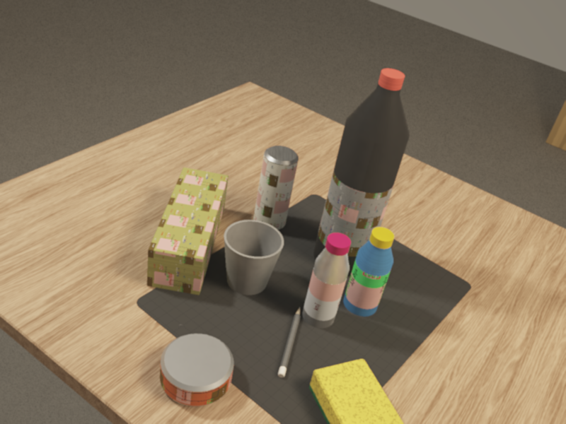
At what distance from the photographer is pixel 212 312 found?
81.6 cm

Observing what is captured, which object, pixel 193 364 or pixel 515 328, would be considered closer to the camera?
pixel 193 364

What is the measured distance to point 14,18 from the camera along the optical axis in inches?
150.24

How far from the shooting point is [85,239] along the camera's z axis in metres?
0.893

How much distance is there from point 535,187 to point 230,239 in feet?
8.772

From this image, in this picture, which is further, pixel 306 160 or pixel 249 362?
pixel 306 160

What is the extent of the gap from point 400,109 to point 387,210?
32.5 centimetres

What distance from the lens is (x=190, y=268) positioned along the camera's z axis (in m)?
0.809

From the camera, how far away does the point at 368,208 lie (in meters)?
0.844

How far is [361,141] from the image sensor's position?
79.0 centimetres

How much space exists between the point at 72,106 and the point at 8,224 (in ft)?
7.615

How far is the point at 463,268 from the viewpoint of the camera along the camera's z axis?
981mm

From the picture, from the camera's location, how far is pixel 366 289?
82.6cm

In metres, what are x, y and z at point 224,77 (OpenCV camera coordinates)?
(-0.348, -0.803, 3.612)

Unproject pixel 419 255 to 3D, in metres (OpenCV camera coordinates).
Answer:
(0.223, 0.071, 0.990)

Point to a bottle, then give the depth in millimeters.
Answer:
(370, 273), 809 millimeters

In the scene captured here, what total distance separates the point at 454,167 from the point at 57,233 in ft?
8.521

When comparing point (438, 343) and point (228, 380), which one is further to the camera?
point (438, 343)
